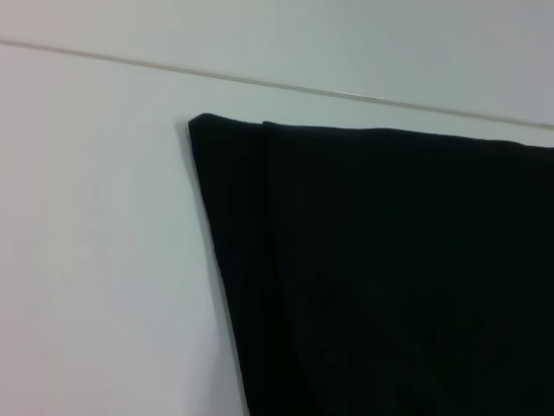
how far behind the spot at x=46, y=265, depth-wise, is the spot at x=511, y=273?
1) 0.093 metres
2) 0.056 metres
1
